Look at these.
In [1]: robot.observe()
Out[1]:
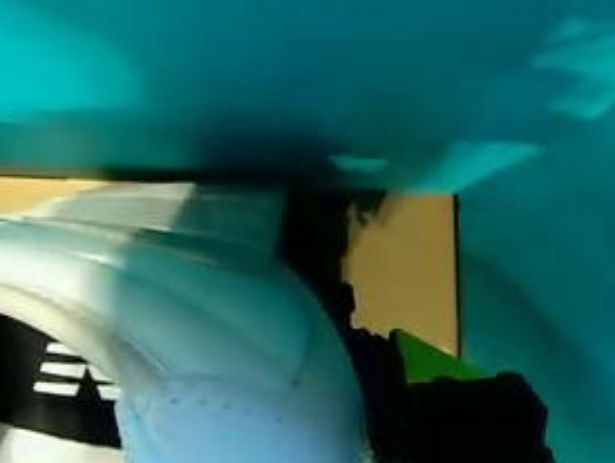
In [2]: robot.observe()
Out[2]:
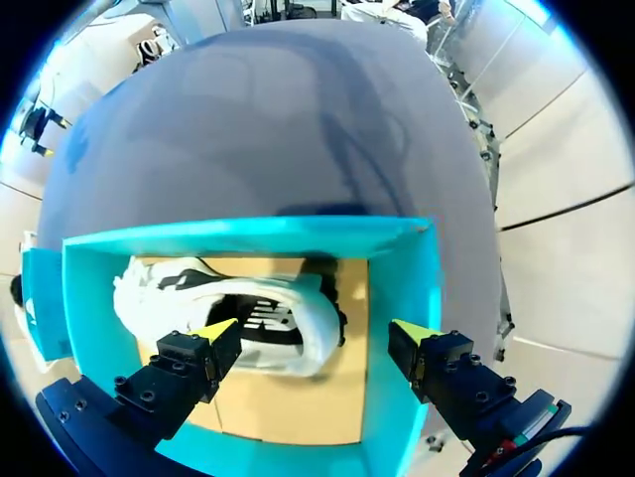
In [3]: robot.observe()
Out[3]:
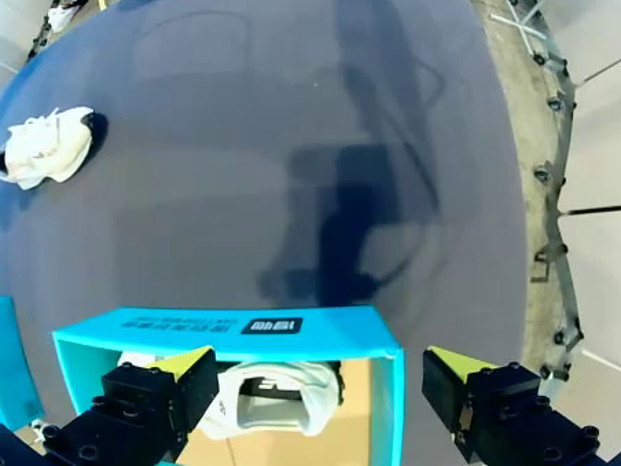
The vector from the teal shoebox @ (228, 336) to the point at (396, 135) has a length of 30.1 cm.
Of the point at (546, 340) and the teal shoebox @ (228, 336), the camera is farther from the point at (546, 340).
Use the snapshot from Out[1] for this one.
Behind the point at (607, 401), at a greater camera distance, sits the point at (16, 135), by 3.4 cm.
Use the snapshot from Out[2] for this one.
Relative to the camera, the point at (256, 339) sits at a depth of 18.6 cm.
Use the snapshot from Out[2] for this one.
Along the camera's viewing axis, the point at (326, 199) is 25.3 cm out.
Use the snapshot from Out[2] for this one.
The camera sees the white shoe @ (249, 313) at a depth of 18.9 cm.
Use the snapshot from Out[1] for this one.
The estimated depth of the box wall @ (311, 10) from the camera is 5.3 cm.
